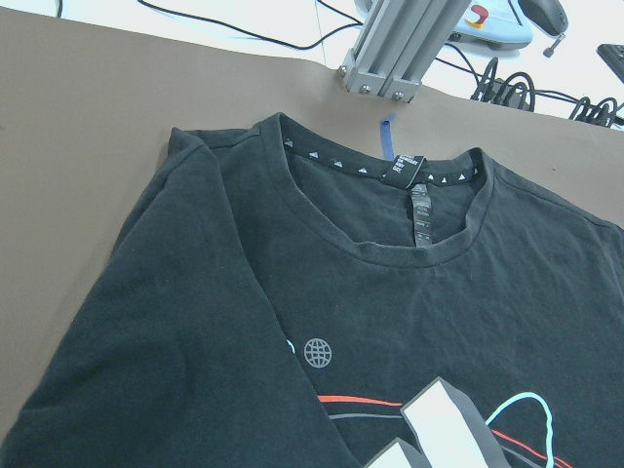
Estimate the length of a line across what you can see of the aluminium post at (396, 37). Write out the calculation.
True size: about 6.5 cm
Opposite edges: (366, 19), (433, 59)
Size in the image = sqrt((433 - 366)^2 + (59 - 19)^2) = 78 px
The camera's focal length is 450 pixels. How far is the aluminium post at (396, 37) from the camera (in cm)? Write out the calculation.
Distance = focal length * true size / size in the image = 450 * 6.5 / 78 = 37.5 cm
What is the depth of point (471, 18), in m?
0.700
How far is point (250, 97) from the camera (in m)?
0.367
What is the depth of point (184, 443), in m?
0.221
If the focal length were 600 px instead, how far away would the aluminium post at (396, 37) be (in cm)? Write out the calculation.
Distance = focal length * true size / size in the image = 600 * 6.5 / 78 = 50.0 cm
